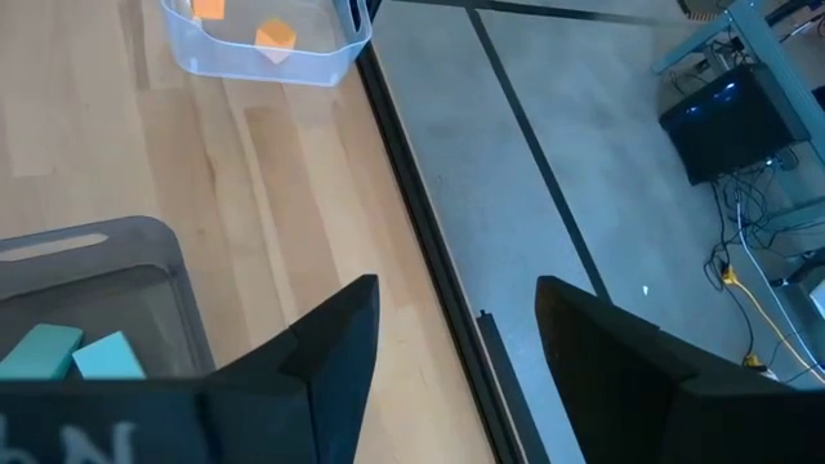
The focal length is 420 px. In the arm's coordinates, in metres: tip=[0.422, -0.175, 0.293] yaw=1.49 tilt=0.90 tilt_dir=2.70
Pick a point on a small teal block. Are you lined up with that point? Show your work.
Small teal block: at (39, 360)
Going straight down, the gripper lands at: (277, 394)
Offset right in the image ≈ -0.163 m
Offset up in the image ≈ 0.012 m
Image right, in the arm's axes = (cos(yaw), sin(yaw)) = (cos(1.49), sin(1.49)) = (0.081, 0.997)
Image up, in the arm's axes = (-sin(yaw), cos(yaw)) = (-0.997, 0.081)
Move = offset right × image right + offset up × image up = -0.163 × (0.081, 0.997) + 0.012 × (-0.997, 0.081) = (-0.025, -0.162) m
Goal = tip + move = (0.422, -0.175) + (-0.025, -0.162) = (0.397, -0.337) m
Distance to move = √((-0.025)² + (-0.162)²) = 0.164 m
Lined up (within 0.02 m)? 0.164 ≥ 0.02, so no
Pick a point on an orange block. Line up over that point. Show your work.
Orange block: at (276, 34)
Going straight down, the gripper lands at: (277, 394)
Offset right in the image ≈ -0.062 m
Offset up in the image ≈ 0.362 m
Image right, in the arm's axes = (cos(yaw), sin(yaw)) = (cos(1.49), sin(1.49)) = (0.081, 0.997)
Image up, in the arm's axes = (-sin(yaw), cos(yaw)) = (-0.997, 0.081)
Move = offset right × image right + offset up × image up = -0.062 × (0.081, 0.997) + 0.362 × (-0.997, 0.081) = (-0.366, -0.032) m
Goal = tip + move = (0.422, -0.175) + (-0.366, -0.032) = (0.056, -0.207) m
Distance to move = √((-0.366)² + (-0.032)²) = 0.367 m
Lined up already (within 0.02 m)? 0.367 ≥ 0.02, so no
